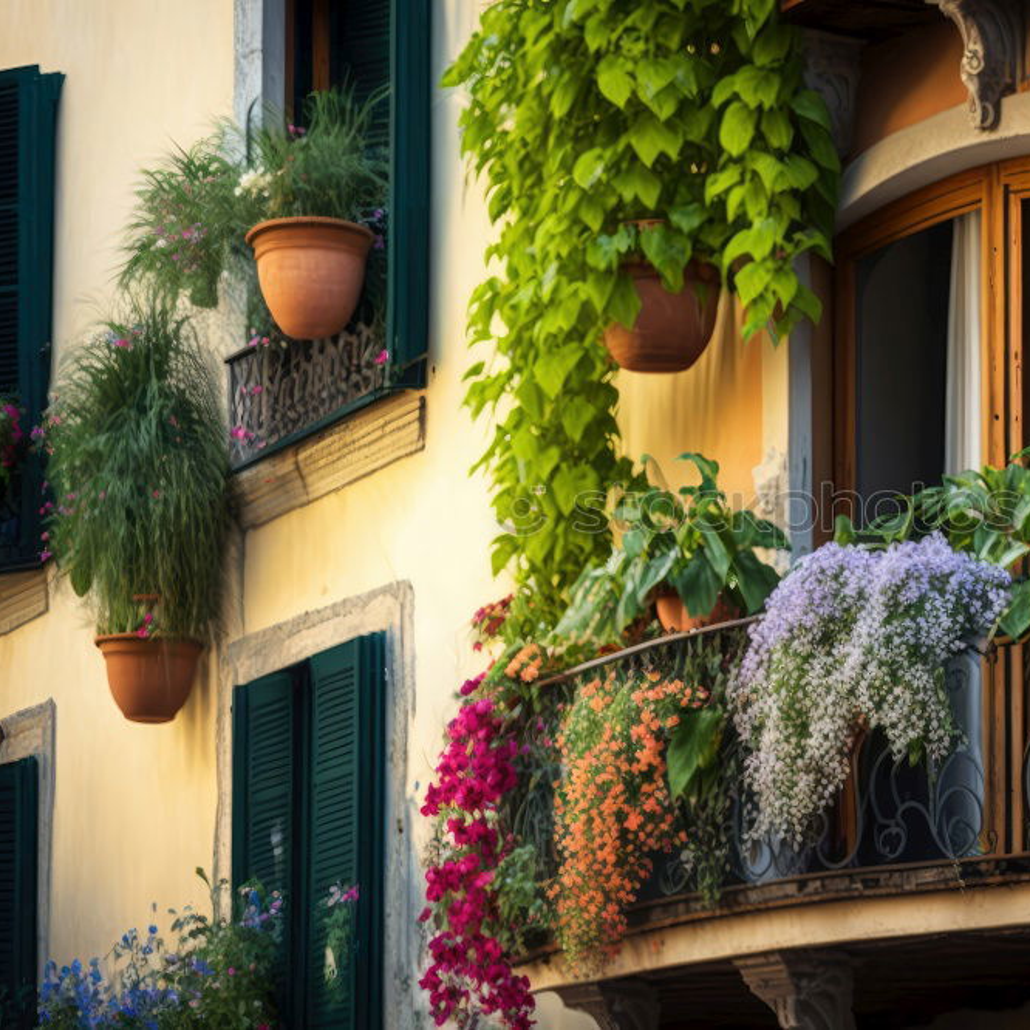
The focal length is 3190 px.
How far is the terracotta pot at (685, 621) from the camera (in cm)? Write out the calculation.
Endpoints: (655, 612), (738, 612)
True size: about 26.8 cm
Apparent size = 738 - 655 = 83 px
Distance from the camera = focal length * true size / apparent size = 3190 * 26.8 / 83 = 1030.0 cm
